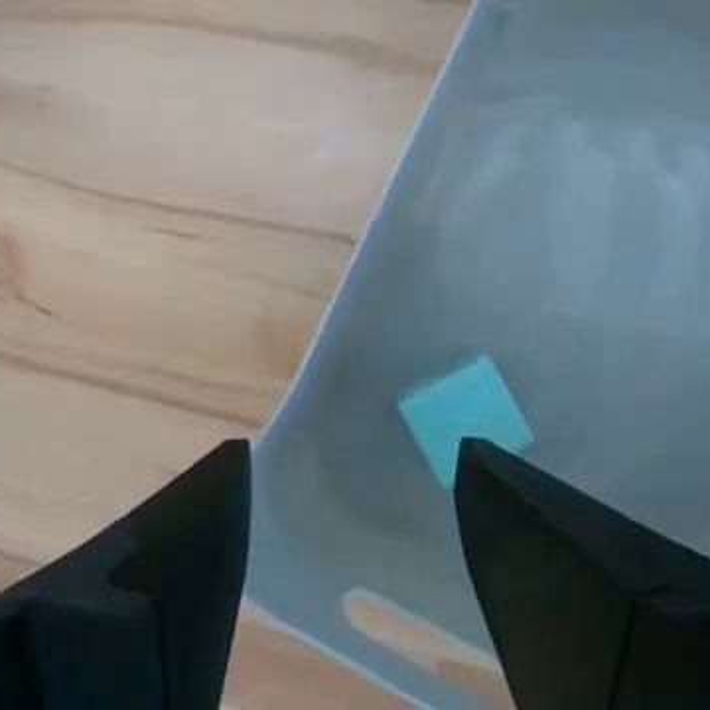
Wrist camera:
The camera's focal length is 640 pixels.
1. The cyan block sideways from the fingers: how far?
4.2 centimeters right
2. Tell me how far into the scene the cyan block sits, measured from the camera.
~20.6 centimeters
